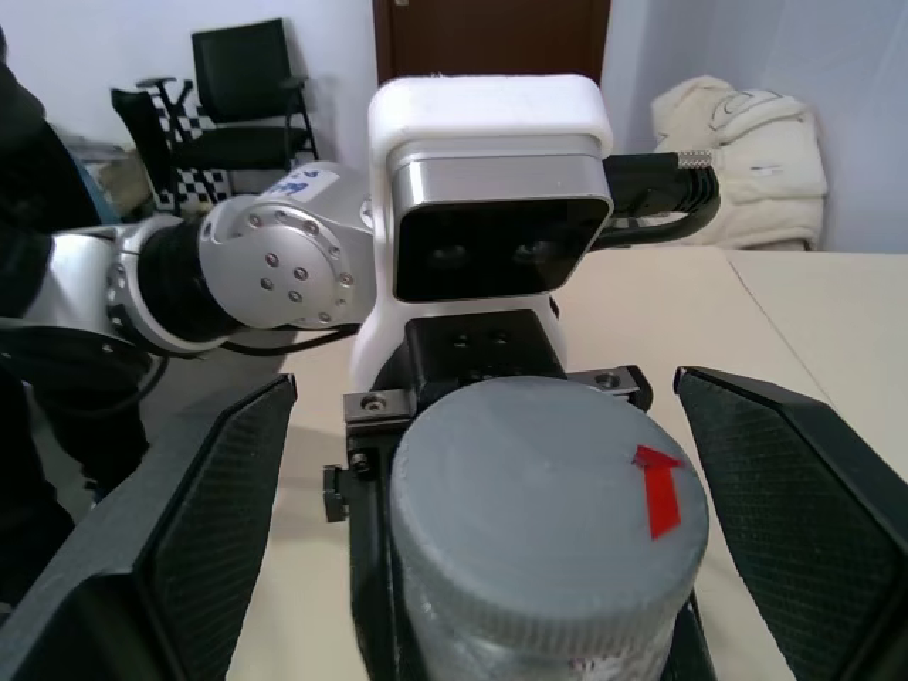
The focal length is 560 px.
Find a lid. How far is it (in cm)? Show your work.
Location: (546, 498)
Edges: (390, 528), (708, 528)
Span in pixels = 708 − 390 = 318 px
Physical span ≈ 4.4 cm
Distance = focal length × physical span ÷ span in pixels = 560 × 4.4 ÷ 318 = 7.7 cm
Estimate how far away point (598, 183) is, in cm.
10.2
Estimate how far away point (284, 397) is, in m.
0.095
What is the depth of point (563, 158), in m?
0.103
